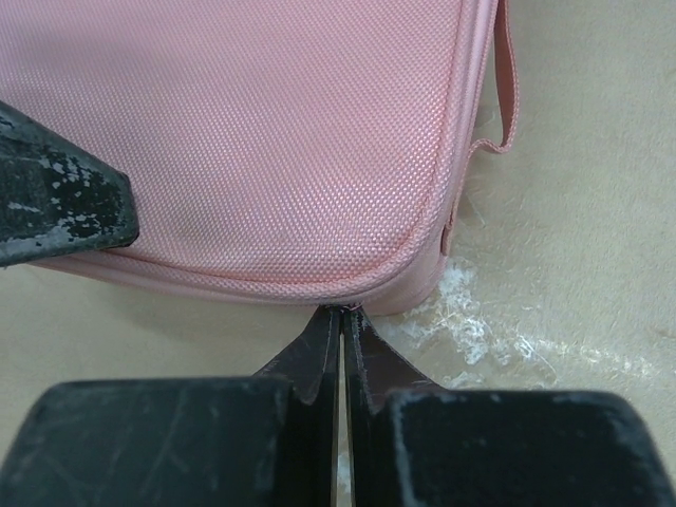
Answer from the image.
Q: Estimate how far from the lens the spot at (530, 306) is. Answer in a sentence.
A: I'd estimate 192 mm.
Q: Estimate how far from the lens the spot at (455, 290) is. Answer in a sentence.
A: I'd estimate 200 mm.
Q: Estimate how far from the lens the spot at (375, 113) is. Answer in a sentence.
A: I'd estimate 126 mm.
Q: Estimate how far from the lens the spot at (226, 157) is. Answer in a sentence.
A: I'd estimate 131 mm.
Q: Estimate how far from the lens the spot at (369, 89) is. Answer in a sentence.
A: I'd estimate 129 mm.
Q: Estimate how far from the lens the spot at (96, 236) is. Answer in a sentence.
A: I'd estimate 72 mm.
Q: What's the distance from my viewpoint to the spot at (552, 306)? Tell me briefly.
A: 190 mm.
Q: How far is it from the spot at (369, 89) over to the spot at (96, 236)? Tell me briefly.
A: Around 91 mm.
